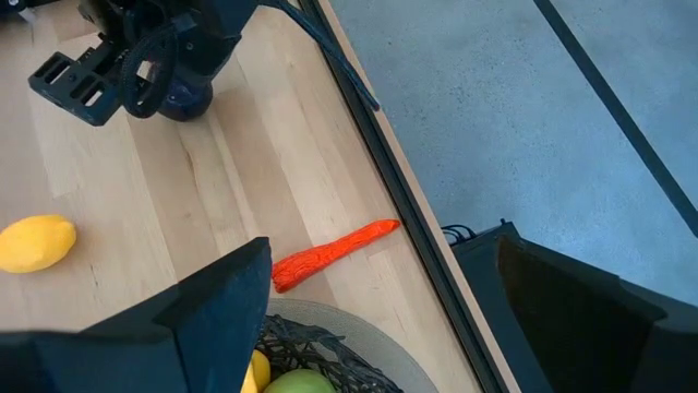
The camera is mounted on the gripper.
**Identify whether the yellow fruit seen at (37, 240) is left or right of the gripper in the image. Reply in plain English.**
From what I can see, left.

**What is the depth value of the yellow fruit seen at (37, 240), in centimeters? Reply in plain English.**
32.4 centimeters or so.

